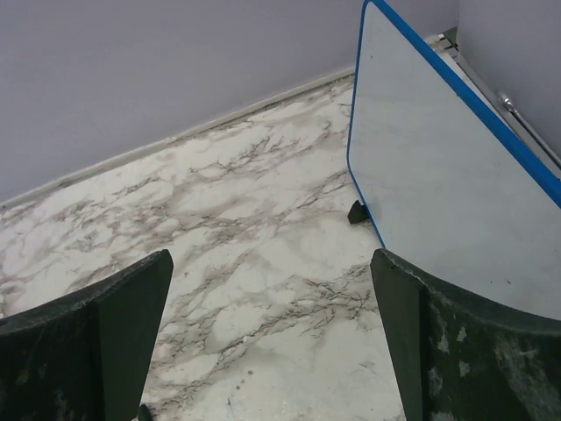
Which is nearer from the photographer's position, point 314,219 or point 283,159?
point 314,219

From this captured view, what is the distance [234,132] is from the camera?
0.61 m

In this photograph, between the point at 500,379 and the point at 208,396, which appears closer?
the point at 500,379

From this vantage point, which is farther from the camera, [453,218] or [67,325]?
[453,218]

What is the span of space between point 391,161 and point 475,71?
329 millimetres

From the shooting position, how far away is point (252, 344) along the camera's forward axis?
38.3 centimetres

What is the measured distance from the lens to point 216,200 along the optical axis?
1.740 ft

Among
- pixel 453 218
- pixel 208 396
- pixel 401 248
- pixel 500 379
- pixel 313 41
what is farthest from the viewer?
pixel 313 41

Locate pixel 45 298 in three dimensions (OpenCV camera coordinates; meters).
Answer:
(-0.375, 0.135, 0.535)

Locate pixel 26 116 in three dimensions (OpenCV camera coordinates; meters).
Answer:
(-0.464, -0.175, 0.613)

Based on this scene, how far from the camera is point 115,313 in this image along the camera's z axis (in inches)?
3.98

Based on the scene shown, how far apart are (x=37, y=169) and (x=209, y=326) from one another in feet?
1.87

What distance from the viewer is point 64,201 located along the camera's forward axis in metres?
0.67

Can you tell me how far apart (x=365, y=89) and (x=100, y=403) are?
0.33 metres

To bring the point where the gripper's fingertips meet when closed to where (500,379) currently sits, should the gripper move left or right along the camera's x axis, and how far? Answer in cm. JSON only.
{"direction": "right", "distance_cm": 4.5}

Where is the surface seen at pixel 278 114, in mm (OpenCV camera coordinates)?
(-9, -172, 600)

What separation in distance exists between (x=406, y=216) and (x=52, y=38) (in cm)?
57.5

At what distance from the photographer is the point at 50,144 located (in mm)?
668

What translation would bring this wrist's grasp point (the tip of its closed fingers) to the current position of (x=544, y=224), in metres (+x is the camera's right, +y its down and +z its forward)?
(0.126, -0.014, 0.007)

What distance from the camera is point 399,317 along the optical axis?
0.11 meters

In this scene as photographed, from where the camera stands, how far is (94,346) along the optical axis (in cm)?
9.0

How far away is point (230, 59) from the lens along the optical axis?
0.58m

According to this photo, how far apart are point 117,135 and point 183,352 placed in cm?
46.5

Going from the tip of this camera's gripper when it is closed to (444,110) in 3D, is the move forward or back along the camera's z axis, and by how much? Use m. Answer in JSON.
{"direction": "forward", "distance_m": 0.065}

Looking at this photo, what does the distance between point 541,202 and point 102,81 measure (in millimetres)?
641

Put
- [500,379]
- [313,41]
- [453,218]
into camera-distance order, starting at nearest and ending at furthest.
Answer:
[500,379], [453,218], [313,41]

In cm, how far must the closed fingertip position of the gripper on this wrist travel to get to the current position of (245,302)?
28.4
